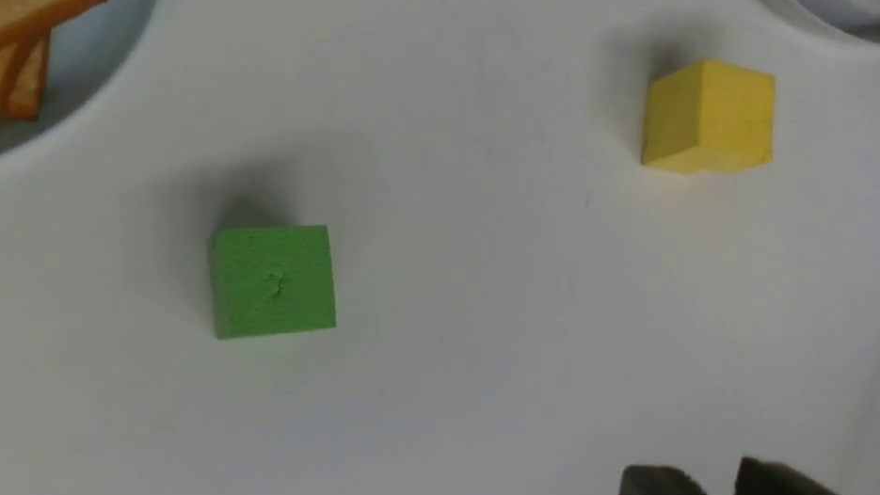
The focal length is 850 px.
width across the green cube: 3.8 centimetres
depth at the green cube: 26.3 centimetres
